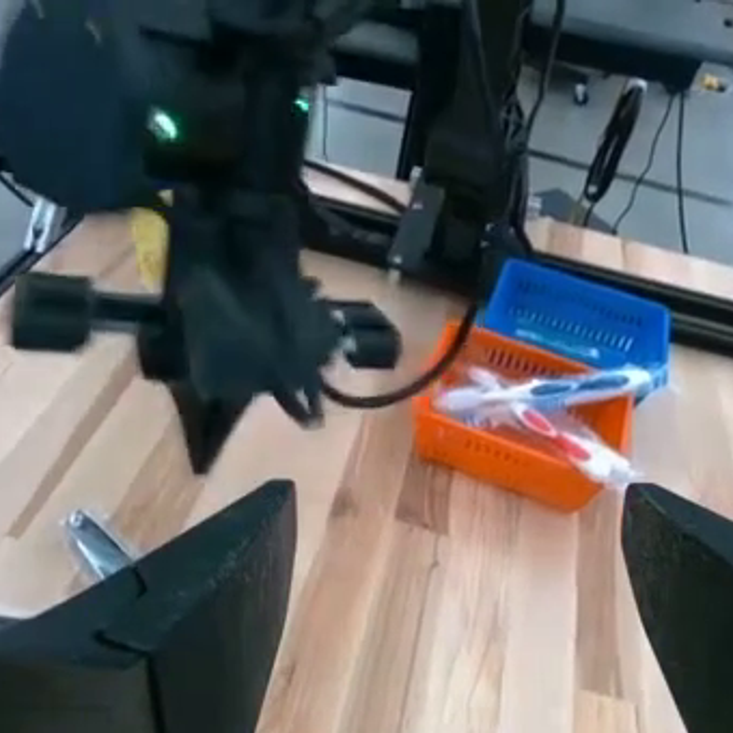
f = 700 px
To be level with the orange tray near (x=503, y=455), the gripper must still advance 345 millimetres.
The TCP must translate sideways to align with the orange tray, by 63 millimetres to the right.
